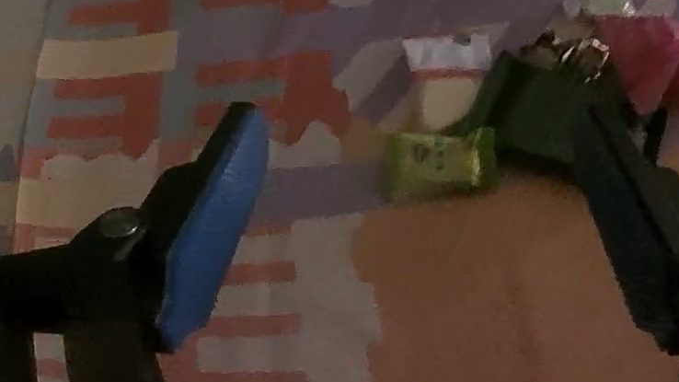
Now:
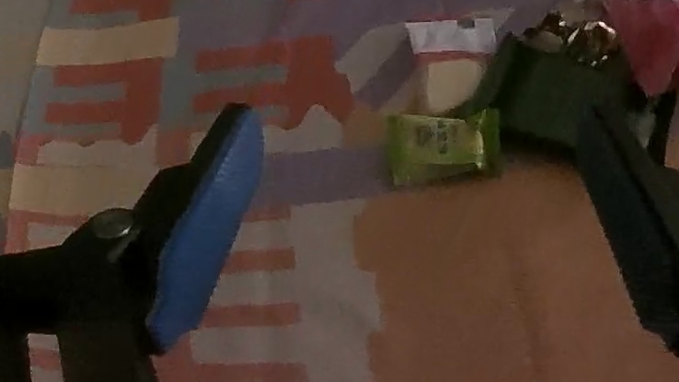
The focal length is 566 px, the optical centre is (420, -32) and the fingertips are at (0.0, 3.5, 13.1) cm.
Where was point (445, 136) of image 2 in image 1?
[441, 154]
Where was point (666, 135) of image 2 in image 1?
[658, 149]
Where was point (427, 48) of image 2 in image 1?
[423, 65]
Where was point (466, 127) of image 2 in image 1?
[462, 145]
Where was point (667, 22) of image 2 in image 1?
[660, 41]
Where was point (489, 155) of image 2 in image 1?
[484, 172]
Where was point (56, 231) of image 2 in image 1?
[61, 239]
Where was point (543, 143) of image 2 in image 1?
[536, 159]
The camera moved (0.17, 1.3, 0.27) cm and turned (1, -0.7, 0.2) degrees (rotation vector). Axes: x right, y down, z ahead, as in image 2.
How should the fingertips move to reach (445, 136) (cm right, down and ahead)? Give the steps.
Same point in image 1: (441, 154)
Lens distortion: small
Corrected for the turn = (441, 154) rotated by (-1, 0.7, -0.2) degrees = (449, 165)
Parallax in y = 165 − 136 = 29 px
Pixels from centre = 165 − (-32) = 197 px
Depth = (focal length × move down − pixels from centre × move ahead) ÷ parallax = (566 × 1.3 − 197 × 0.27) ÷ 29 = (735.8 − 53.19) ÷ 29 = 682.61 ÷ 29 = 23.5 cm
Right of the camera ≈ 1.1 cm
Down from the camera ≈ 7.2 cm
From the fingertips = (right, down, depth) − fingertips = (1.1, 7.2, 23.5) − (0.0, 3.5, 13.1) = (1.1, 3.7, 10.4) cm
Between the fingers? no
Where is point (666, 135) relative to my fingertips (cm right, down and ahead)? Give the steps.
Same point in image 1: (658, 149)
Lens distortion: too large to triangulate
Depth by eye ≈ 23.0 cm
Right of the camera ≈ 11.1 cm
Down from the camera ≈ 7.5 cm
From the fingertips = (right, down, depth) − fingertips = (11.1, 7.5, 23.0) − (0.0, 3.5, 13.1) = (11.1, 4.0, 9.9) cm
Between the fingers? no
